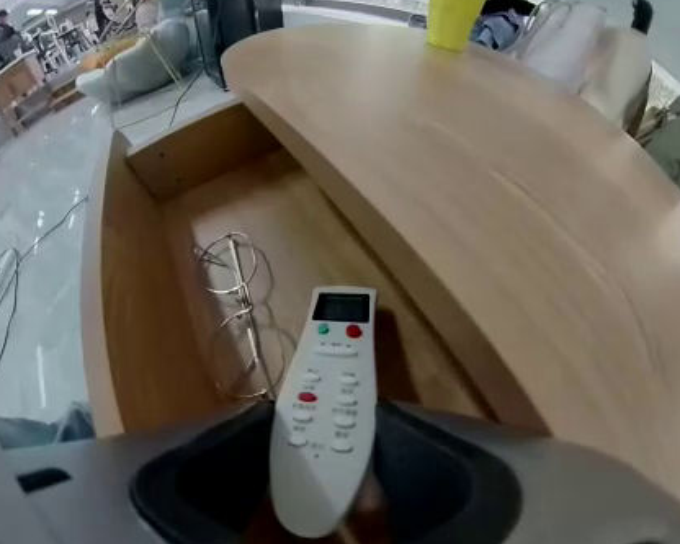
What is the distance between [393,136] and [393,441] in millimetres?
114

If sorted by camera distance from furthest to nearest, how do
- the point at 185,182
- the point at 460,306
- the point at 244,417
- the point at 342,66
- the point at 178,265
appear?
the point at 185,182 > the point at 178,265 > the point at 342,66 > the point at 244,417 > the point at 460,306

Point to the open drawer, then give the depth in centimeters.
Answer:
(131,311), 9.8 centimeters

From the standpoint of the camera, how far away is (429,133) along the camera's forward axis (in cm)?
9.5

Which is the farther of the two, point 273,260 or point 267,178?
point 267,178

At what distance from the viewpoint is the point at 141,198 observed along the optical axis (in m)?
0.173

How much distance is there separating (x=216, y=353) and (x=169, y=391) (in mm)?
54

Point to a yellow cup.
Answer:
(453, 12)

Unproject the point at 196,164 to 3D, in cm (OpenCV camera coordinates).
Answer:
(-13.7, -10.7, 20.6)

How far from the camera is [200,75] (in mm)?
1294

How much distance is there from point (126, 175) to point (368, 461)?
0.256m

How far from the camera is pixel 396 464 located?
0.072m

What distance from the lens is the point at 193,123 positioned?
17.7 centimetres

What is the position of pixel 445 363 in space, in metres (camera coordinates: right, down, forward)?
(0.068, 0.058, 0.146)

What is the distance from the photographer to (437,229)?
6.5 centimetres

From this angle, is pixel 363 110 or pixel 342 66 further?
pixel 342 66

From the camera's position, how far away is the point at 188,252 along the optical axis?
18.6 cm

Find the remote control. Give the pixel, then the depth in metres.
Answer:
[324, 420], 0.089 metres

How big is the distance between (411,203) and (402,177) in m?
0.012

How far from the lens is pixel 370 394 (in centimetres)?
9.8
